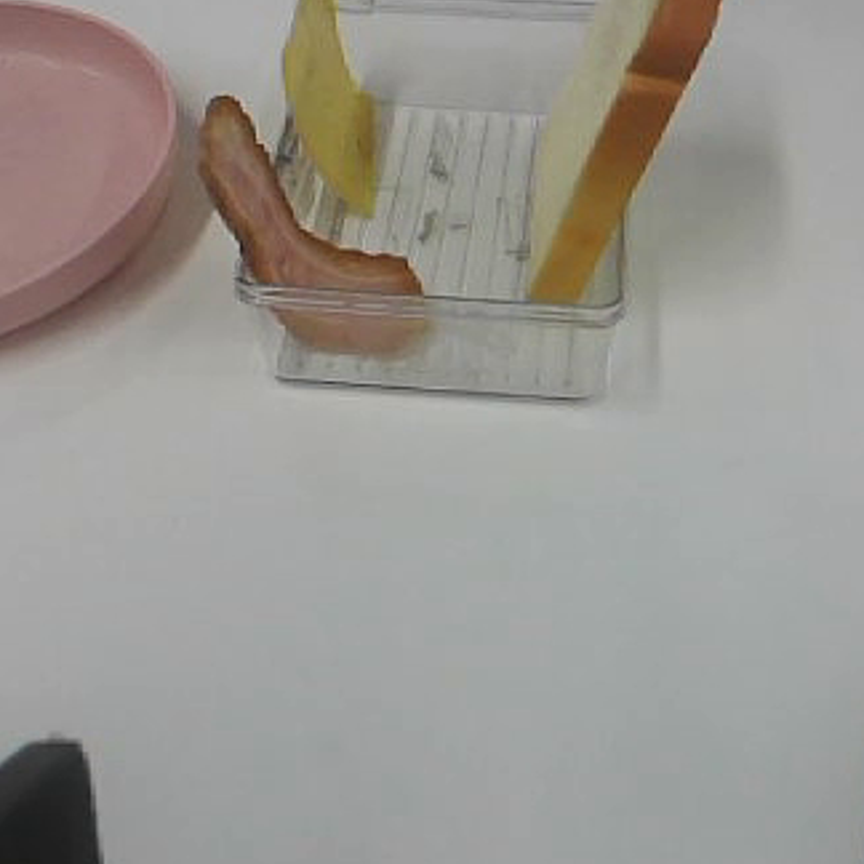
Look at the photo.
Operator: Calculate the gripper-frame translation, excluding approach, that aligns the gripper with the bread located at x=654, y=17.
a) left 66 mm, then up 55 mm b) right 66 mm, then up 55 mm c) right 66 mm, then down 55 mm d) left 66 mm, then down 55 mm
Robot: b
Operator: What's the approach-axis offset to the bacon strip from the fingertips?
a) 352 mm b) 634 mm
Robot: a
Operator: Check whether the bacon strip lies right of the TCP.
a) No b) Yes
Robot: a
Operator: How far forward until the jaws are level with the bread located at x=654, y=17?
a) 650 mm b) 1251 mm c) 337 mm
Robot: c
